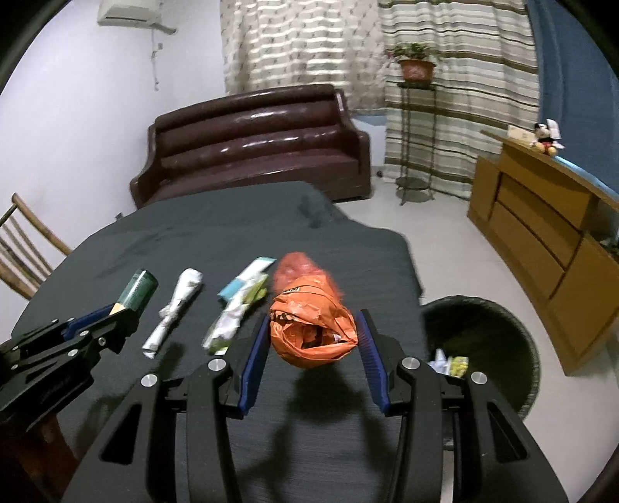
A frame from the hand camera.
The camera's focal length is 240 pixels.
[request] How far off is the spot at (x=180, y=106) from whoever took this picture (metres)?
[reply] ~1.764 metres
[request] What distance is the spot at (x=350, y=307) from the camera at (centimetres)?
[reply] ~21.2 centimetres
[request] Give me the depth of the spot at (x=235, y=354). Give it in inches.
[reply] ~3.2 inches
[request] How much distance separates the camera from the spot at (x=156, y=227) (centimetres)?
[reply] ~41.9 centimetres
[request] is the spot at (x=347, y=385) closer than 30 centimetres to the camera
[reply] yes
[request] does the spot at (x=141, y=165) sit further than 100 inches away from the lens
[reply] no
